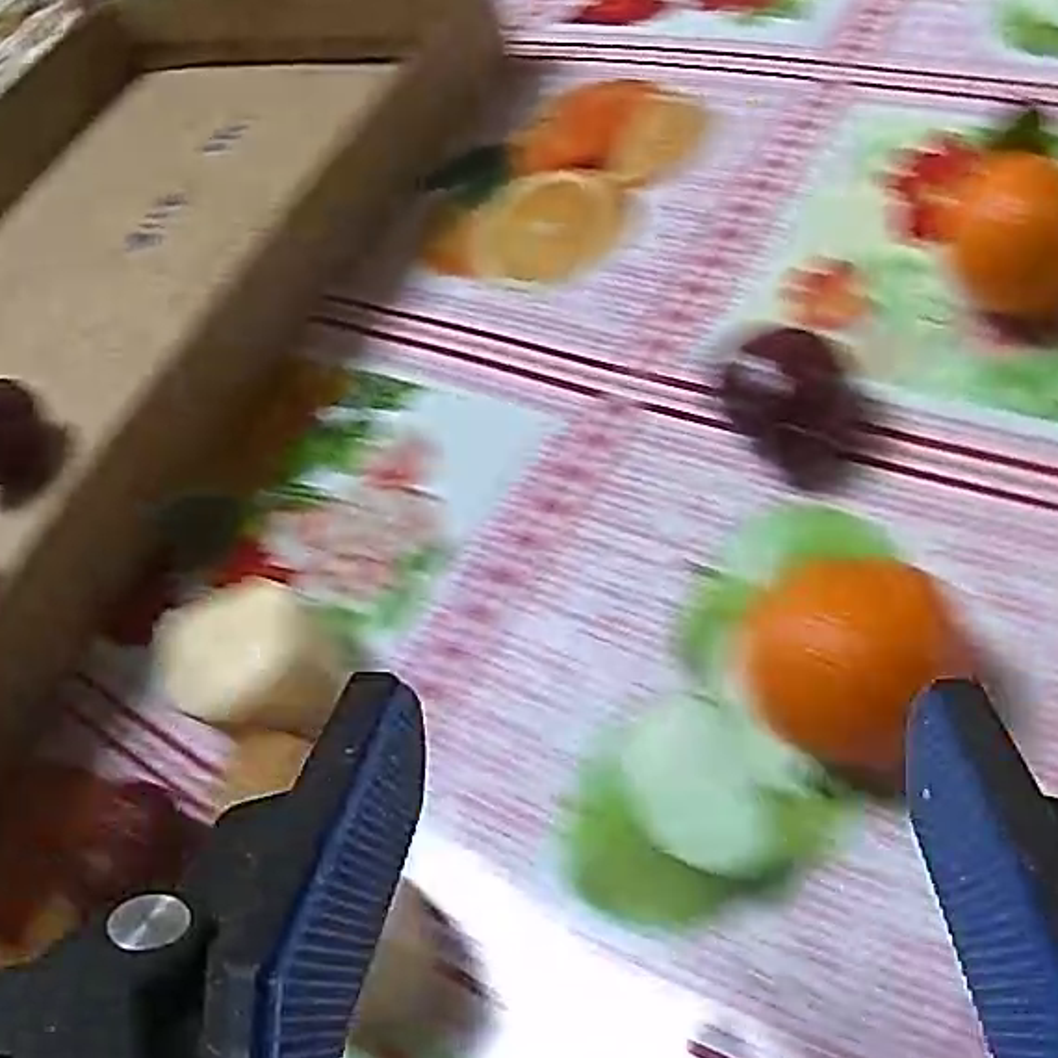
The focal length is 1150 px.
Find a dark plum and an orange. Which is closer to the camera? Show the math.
Dark plum: pixel (787, 392), depth ≈ 21.6 cm
Orange: pixel (838, 658), depth ≈ 16.7 cm
Depths: 16.7 < 21.6
Answer: orange
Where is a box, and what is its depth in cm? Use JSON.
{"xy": [13, 613], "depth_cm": 21.1}
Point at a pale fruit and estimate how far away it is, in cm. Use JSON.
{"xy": [245, 648], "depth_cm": 19.8}
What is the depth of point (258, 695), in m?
0.193
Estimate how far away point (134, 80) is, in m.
0.434
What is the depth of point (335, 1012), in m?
0.081
